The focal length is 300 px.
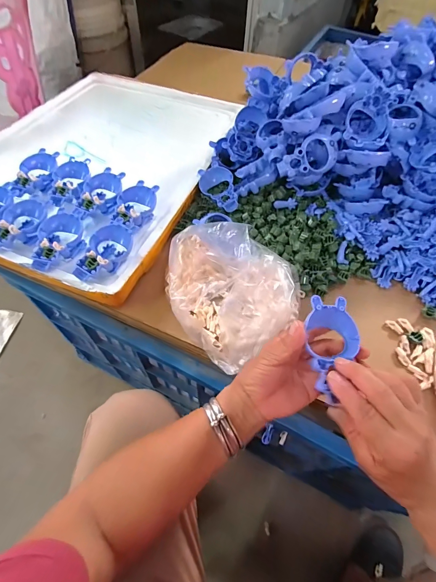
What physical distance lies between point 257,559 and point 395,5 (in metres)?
1.42

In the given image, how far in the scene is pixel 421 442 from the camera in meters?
0.24

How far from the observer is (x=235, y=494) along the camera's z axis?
2.287 ft

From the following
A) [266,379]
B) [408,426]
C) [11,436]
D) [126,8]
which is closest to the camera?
[408,426]

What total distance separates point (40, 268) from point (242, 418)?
1.088ft

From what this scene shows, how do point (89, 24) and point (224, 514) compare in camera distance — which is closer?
point (224, 514)

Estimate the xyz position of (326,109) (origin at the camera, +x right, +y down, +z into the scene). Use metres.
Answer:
(0.165, -0.275, 0.458)

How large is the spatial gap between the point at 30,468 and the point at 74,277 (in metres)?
0.62

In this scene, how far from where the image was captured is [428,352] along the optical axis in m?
0.40

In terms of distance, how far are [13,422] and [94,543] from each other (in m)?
0.62

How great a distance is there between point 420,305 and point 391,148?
0.25 meters

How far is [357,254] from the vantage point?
1.594ft

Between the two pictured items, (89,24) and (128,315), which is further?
(89,24)

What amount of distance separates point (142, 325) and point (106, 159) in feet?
1.21

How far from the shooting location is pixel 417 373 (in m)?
0.39

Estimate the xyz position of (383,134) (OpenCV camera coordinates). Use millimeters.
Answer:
(253, -240, 463)

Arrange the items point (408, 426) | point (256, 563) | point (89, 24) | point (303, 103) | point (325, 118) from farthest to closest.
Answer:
point (89, 24), point (256, 563), point (325, 118), point (303, 103), point (408, 426)

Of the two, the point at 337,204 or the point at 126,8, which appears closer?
the point at 337,204

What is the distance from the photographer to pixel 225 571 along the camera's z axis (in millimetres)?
612

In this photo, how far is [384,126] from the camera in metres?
0.47

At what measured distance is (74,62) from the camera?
113.4 centimetres

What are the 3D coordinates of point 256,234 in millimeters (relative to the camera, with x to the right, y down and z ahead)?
(62, -92, 491)

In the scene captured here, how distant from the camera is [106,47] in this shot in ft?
4.23
